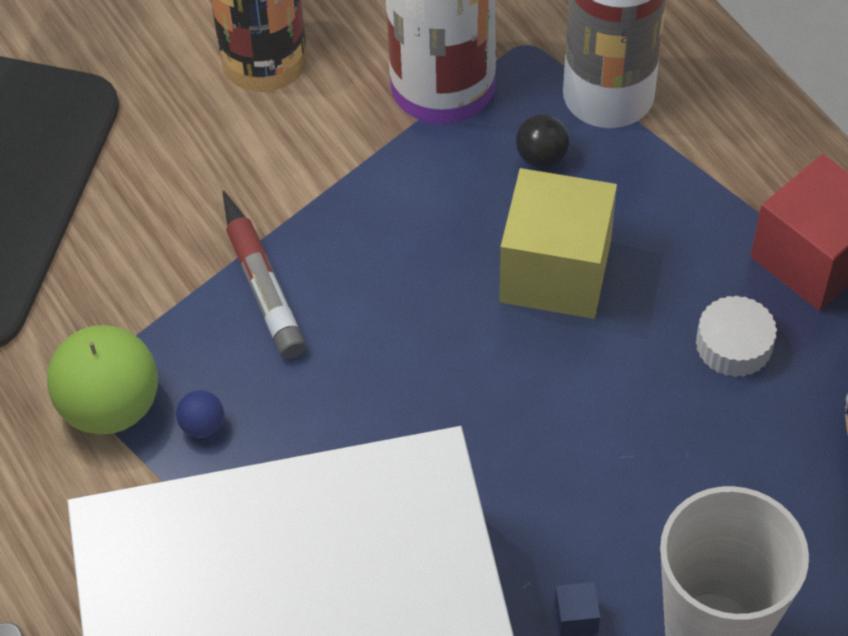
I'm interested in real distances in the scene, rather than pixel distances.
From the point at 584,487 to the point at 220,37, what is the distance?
384 mm

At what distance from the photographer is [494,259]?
3.913ft

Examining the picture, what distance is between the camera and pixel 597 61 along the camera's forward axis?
47.12 inches

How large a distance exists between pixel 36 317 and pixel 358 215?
0.689 ft

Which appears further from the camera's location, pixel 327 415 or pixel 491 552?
pixel 327 415

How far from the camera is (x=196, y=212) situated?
3.998ft

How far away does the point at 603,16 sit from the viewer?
1.161 m

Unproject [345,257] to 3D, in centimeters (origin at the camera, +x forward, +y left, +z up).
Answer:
(119.6, 4.9, 3.8)

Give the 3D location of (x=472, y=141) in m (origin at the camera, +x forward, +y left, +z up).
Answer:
(1.244, -0.031, 0.114)

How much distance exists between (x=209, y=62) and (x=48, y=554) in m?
0.370

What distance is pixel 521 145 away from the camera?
1.212m

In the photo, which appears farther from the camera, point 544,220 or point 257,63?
point 257,63

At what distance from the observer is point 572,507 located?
109.7 centimetres

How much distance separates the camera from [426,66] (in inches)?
47.53

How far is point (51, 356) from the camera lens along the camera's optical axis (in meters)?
1.162

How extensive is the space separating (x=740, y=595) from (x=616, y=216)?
272 mm

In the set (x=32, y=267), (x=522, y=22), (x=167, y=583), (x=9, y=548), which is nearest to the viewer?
(x=167, y=583)
